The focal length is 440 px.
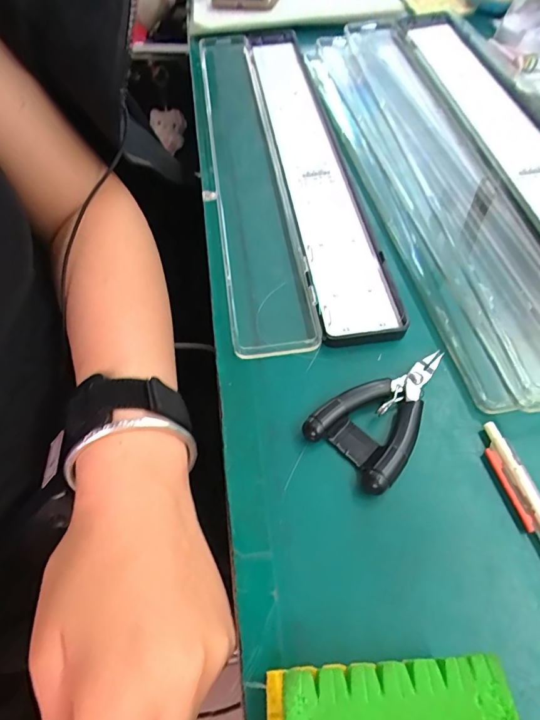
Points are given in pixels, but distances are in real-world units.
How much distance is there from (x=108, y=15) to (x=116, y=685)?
11.63 inches

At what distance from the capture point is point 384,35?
1.490 feet

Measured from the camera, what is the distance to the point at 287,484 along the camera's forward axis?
0.234m

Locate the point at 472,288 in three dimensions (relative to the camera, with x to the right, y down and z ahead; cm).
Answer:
(12.3, -4.3, 26.7)

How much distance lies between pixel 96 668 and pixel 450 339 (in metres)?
0.245

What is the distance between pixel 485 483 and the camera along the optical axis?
0.754 ft

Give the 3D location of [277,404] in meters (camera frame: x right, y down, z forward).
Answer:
(0.004, 0.026, 0.258)

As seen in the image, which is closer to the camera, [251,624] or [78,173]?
[251,624]

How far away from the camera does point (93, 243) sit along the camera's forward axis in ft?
0.903

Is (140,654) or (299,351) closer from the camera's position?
(140,654)

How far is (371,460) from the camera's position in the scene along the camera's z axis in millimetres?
230

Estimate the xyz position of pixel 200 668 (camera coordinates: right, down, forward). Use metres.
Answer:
(-0.026, 0.114, 0.163)

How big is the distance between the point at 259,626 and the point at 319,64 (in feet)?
1.621

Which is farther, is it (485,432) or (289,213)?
(289,213)

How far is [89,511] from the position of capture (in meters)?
0.202

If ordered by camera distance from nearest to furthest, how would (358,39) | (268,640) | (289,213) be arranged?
(268,640) → (289,213) → (358,39)

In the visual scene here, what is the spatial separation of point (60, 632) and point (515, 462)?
0.218m

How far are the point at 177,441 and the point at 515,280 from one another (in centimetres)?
23.7

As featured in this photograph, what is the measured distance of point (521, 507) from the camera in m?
0.218

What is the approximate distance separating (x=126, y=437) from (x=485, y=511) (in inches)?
7.17

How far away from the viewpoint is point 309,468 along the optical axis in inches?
9.37

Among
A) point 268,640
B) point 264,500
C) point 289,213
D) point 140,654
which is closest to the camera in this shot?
point 140,654

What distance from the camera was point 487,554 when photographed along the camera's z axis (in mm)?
208
